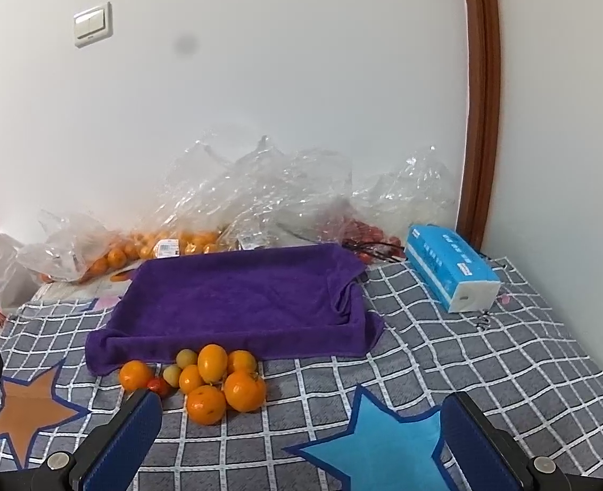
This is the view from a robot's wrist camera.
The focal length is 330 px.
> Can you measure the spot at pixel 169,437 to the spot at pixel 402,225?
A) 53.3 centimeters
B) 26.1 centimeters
A) 53.3 centimeters
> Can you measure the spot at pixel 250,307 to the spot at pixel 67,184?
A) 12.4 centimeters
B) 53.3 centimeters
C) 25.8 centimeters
B) 53.3 centimeters
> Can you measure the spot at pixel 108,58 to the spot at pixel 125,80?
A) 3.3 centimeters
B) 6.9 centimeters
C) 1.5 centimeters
B) 6.9 centimeters
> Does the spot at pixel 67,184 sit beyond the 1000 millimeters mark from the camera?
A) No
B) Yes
A) No
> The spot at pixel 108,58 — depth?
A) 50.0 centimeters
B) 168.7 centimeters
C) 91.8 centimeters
A) 50.0 centimeters
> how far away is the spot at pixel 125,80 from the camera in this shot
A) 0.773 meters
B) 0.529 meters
B) 0.529 meters
